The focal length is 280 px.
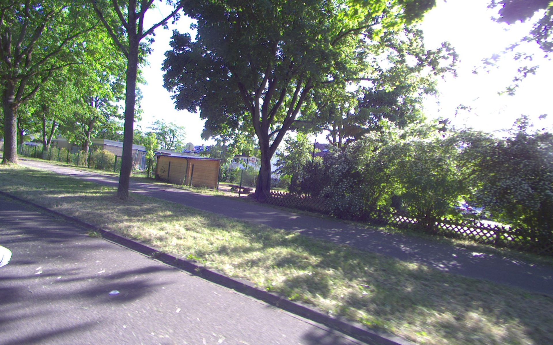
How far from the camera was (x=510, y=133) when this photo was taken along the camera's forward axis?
9375 millimetres

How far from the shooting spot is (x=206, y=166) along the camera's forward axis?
2138 centimetres

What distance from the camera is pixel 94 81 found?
17.0 meters

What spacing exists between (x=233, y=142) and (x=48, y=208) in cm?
4647

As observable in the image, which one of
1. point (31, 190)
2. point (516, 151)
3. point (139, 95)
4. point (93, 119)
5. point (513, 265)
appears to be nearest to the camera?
point (513, 265)

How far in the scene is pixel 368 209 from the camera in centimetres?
1164

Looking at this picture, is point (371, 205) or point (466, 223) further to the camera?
point (371, 205)

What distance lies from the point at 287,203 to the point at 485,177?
8844 mm

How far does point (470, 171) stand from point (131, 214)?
1096 centimetres

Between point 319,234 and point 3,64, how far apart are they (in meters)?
18.5

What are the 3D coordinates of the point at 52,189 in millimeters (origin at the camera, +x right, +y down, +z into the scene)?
(-8171, 308, 10321)

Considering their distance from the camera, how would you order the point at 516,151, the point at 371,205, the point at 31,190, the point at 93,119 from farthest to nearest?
the point at 93,119 → the point at 371,205 → the point at 31,190 → the point at 516,151

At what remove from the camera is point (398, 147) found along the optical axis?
11079mm

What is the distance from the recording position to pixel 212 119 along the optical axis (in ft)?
60.0

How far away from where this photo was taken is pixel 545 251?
8997 millimetres

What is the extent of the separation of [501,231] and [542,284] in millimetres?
4666

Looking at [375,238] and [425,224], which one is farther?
[425,224]

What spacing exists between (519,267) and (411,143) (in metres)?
4.93

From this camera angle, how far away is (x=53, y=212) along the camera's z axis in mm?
6948

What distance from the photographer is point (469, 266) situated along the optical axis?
20.8 ft

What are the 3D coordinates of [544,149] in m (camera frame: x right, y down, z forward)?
(7.21, -0.81, 7.68)

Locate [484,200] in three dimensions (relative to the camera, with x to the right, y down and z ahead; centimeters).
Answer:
(627, 59, 862)

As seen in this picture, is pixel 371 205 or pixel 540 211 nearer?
pixel 540 211
